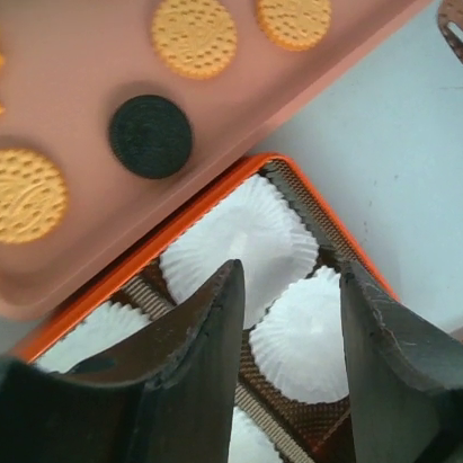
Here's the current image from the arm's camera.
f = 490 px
Query: Which direction, right or left, gets the shallow salmon-pink tray at (76,77) over to the cookies?
Result: right
Query: Is one of the cookies narrow enough for a parallel gripper with a 9.2 centimetres stroke?
Result: yes
